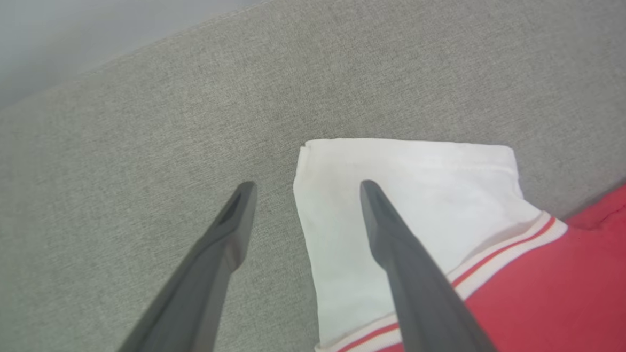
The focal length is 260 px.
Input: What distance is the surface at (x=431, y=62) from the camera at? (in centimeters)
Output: around 17.3 cm
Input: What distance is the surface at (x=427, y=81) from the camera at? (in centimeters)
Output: around 17.1 cm
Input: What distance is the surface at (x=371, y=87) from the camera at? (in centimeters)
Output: around 17.2 cm
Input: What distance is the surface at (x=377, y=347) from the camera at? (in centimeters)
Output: around 15.6 cm
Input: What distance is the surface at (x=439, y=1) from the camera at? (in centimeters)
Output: around 18.1 cm
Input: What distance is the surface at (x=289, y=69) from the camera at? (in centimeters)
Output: around 17.5 cm
